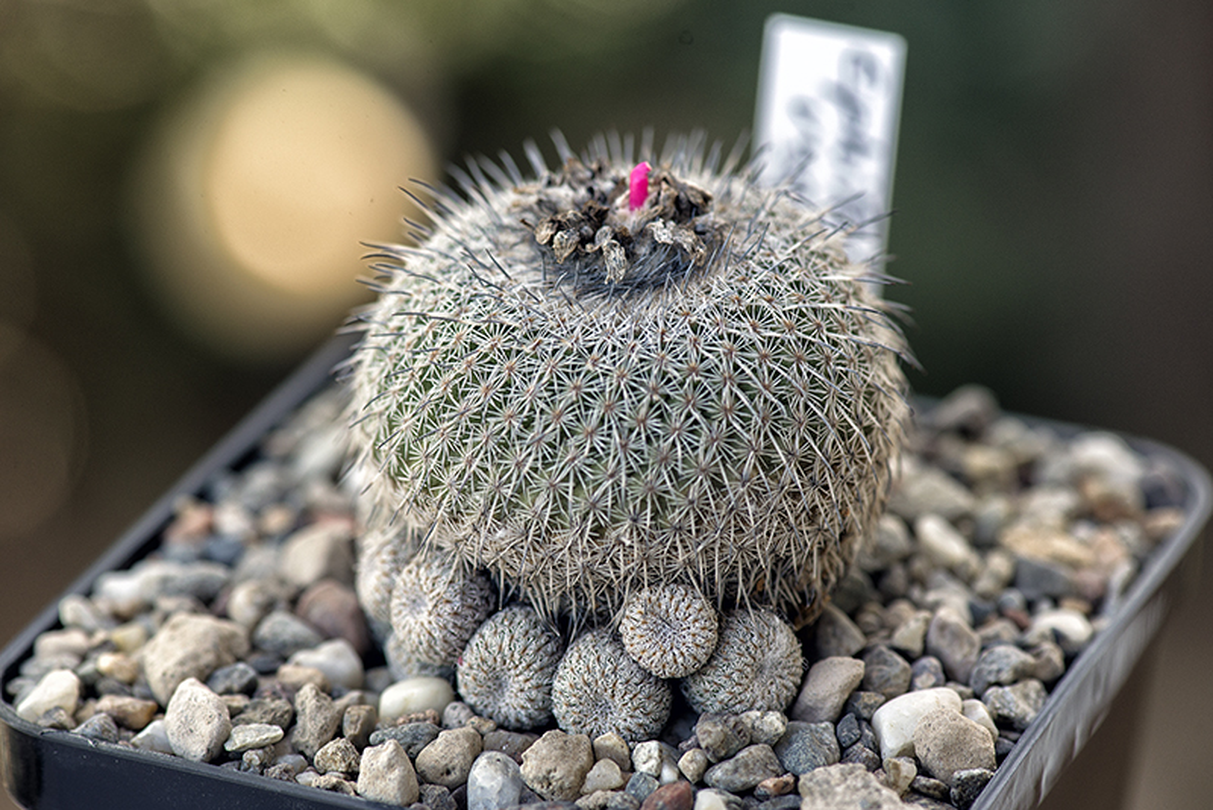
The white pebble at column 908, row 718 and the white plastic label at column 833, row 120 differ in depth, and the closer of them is the white pebble.
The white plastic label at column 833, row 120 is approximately 15 millimeters in width.
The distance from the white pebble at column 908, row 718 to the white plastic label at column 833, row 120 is 67 millimeters.
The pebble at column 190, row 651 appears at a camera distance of 150 millimeters.
